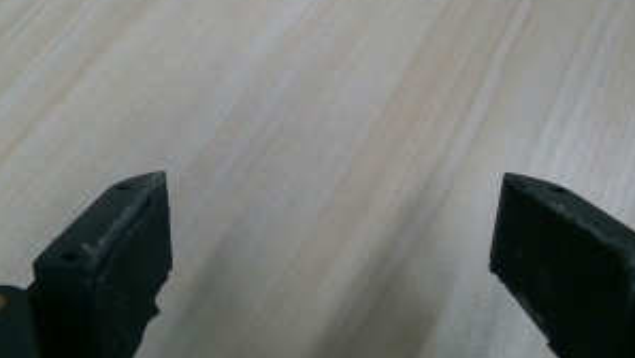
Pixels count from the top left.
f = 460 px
> distance camera the surface at (459,131)
Answer in inches.
5.6
> In this picture, how far from the camera is the surface at (427,237), in inches?
5.0
> From the camera's point of view, is the surface at (471,163) more than 3.1 inches away?
Yes
> How far from the camera would you say the surface at (26,137) is, in inches?
5.0
> Which of the two, the surface at (109,267) or the surface at (403,94), is further from the camera?
surface at (403,94)
